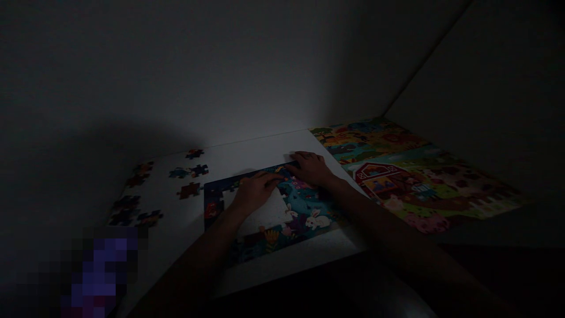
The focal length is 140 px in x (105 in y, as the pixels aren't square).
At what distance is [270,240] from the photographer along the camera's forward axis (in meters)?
0.26

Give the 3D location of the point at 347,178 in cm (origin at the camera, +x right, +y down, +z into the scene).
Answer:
(17.1, 6.3, 35.1)

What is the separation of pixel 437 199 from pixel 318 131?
1.255 feet

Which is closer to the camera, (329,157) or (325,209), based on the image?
(325,209)

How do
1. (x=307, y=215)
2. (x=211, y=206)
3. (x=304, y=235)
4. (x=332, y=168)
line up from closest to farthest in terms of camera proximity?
(x=304, y=235)
(x=307, y=215)
(x=211, y=206)
(x=332, y=168)

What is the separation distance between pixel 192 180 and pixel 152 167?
0.544 ft

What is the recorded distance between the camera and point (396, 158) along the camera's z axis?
0.39 metres

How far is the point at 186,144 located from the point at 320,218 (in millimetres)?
506

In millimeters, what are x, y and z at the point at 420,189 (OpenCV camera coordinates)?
(327, 92, 321)

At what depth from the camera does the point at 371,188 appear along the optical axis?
1.080 ft

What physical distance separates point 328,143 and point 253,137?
25.9 cm

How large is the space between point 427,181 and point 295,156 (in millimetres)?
331

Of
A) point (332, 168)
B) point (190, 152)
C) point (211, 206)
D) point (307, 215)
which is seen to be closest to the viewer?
point (307, 215)

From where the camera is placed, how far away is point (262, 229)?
0.906ft

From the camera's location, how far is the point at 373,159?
1.289 ft

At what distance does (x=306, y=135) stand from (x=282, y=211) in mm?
335

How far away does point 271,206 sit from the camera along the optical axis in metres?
0.31

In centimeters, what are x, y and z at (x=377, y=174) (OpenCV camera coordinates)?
(25.2, 5.2, 35.7)

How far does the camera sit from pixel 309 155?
0.38 m

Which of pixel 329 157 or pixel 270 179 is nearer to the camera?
pixel 270 179

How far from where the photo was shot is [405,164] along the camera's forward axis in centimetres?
37.3

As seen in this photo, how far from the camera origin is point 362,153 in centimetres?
41.4

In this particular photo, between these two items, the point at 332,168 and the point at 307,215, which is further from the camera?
the point at 332,168
